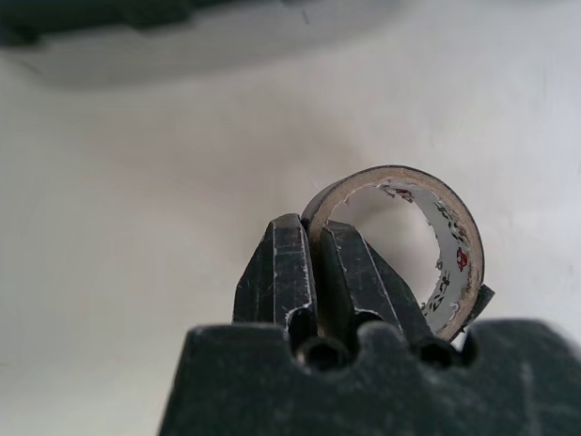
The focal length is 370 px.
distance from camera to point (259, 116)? 0.111 m
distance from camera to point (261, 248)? 0.091 m
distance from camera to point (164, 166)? 0.111 m
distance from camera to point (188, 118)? 0.111 m
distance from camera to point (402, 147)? 0.110 m
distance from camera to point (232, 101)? 0.111 m
